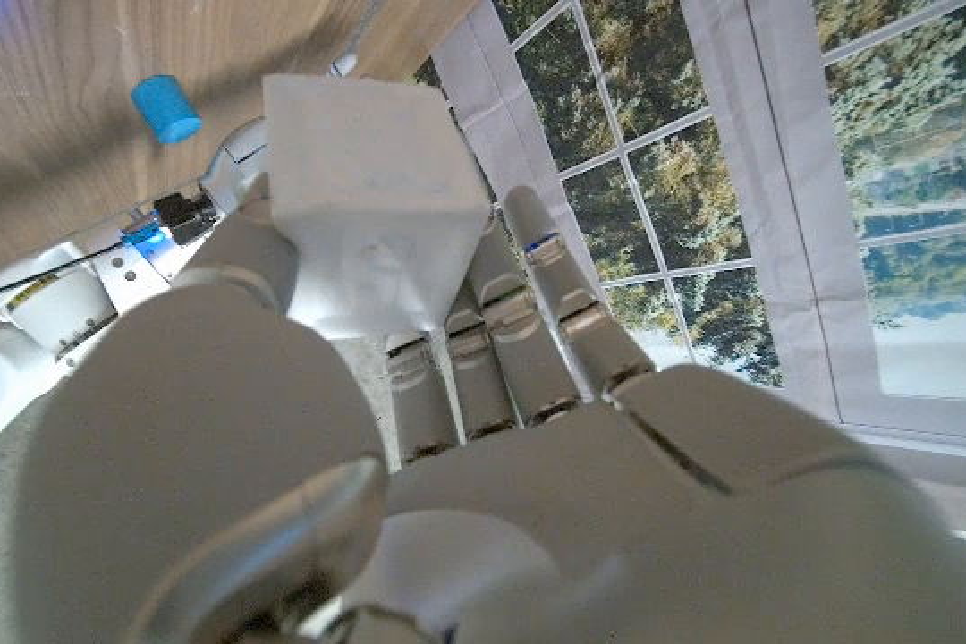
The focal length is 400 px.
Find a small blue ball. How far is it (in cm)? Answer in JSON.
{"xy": [165, 108], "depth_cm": 33.6}
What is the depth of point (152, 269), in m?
0.335
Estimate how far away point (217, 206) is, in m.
0.360
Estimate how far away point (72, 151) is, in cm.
35.3
